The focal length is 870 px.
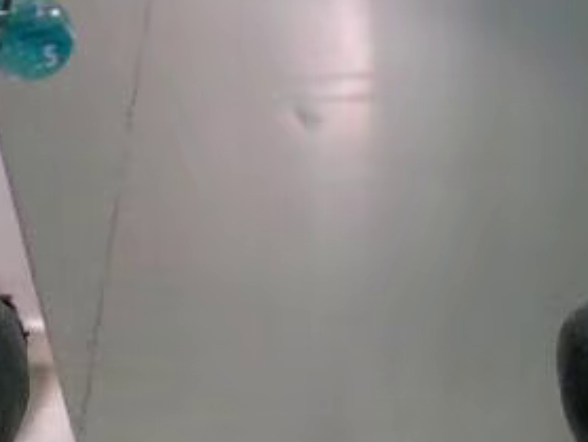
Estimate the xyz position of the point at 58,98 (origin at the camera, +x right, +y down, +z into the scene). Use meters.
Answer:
(-0.167, -0.086, 0.604)

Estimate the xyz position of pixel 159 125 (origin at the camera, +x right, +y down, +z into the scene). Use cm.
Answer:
(-9.4, -6.6, 60.3)

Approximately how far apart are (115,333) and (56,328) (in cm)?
5.3

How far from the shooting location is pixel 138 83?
0.590 meters

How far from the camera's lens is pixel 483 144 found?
22.81 inches

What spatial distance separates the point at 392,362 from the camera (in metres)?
0.674

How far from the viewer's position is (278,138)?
1.954 feet

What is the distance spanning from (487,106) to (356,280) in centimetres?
15.9

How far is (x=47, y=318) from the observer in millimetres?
705

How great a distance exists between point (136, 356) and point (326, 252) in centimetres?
19.5

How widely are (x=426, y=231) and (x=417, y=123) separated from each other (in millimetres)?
81

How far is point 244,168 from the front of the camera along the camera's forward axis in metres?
0.609

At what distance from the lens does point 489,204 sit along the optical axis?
1.964ft

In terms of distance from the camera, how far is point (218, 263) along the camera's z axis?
0.650 m

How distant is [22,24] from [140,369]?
0.296 metres

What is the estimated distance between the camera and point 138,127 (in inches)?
23.85

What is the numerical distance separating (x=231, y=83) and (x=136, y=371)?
0.273 m

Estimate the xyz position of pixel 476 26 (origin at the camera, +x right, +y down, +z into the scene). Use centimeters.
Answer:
(11.2, -11.9, 54.5)
